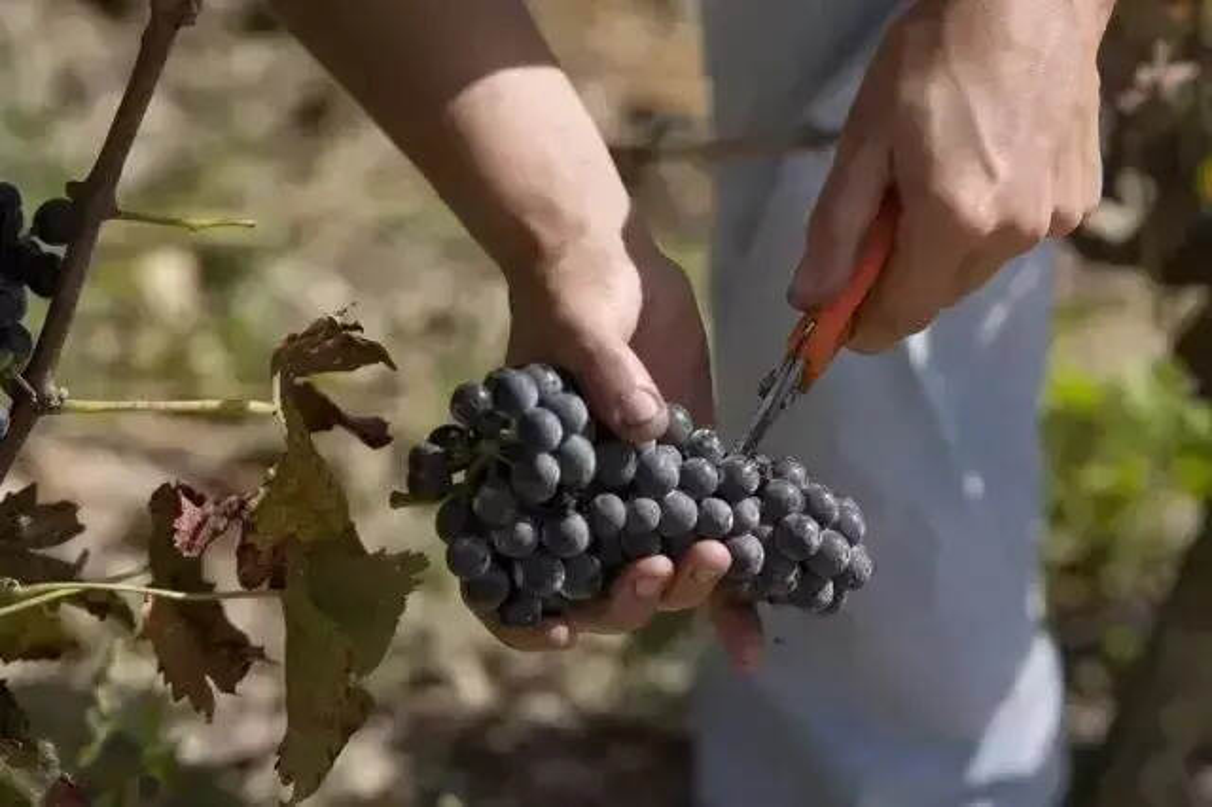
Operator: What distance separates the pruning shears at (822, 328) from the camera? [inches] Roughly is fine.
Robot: 43 in.
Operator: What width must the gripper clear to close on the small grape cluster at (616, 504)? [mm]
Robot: 65 mm wide.
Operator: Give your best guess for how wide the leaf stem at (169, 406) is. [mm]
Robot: Roughly 4 mm.
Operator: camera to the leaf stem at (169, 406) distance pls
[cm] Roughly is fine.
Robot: The leaf stem at (169, 406) sits about 100 cm away.
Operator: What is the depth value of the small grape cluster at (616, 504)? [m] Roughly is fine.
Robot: 1.04 m from the camera.
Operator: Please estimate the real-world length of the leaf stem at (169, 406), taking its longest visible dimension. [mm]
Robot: Estimated 70 mm.
